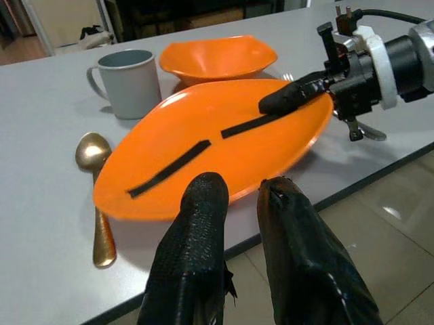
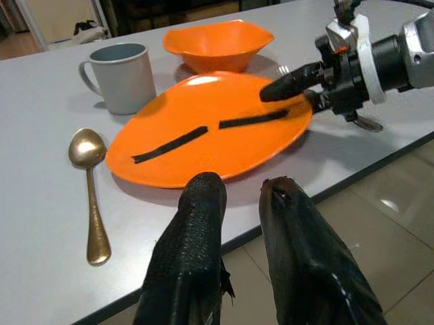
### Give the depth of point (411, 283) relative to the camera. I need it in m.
0.809

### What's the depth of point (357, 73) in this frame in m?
0.243

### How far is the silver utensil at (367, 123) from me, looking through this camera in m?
0.334

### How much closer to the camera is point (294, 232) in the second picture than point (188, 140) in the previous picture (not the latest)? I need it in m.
0.245

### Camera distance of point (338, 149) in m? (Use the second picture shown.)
0.309

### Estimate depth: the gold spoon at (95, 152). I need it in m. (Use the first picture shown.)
0.311

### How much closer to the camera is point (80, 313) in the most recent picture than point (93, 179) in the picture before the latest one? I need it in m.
0.105

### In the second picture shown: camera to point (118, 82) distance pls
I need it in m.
0.361

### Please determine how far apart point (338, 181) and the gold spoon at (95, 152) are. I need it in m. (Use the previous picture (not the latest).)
0.267

